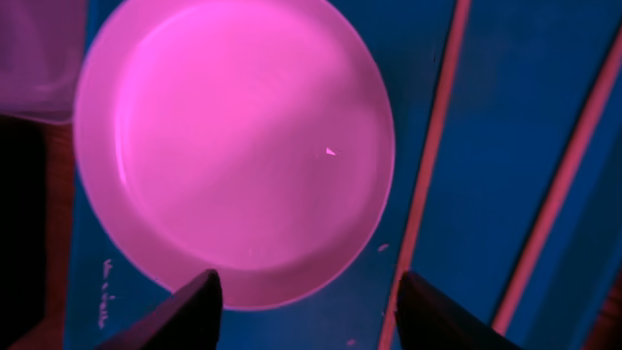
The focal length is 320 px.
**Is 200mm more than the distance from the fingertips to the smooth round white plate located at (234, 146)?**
yes

